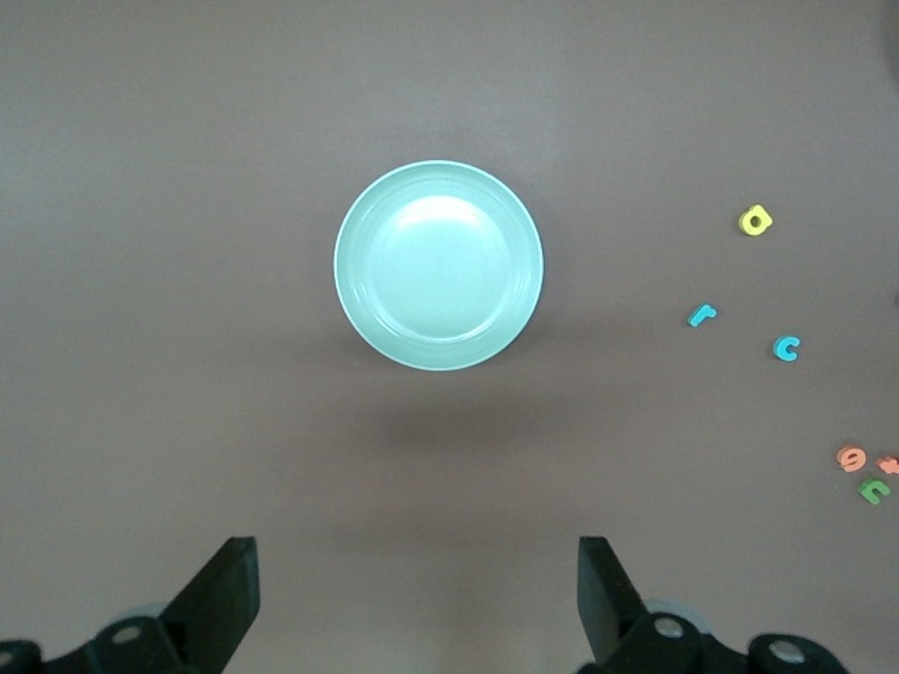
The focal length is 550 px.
In the image, to point at the green plate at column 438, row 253, up or down for the end effector?

up

After going 6.2 inches forward, am I still short of the green plate? Reply YES or NO.

YES.

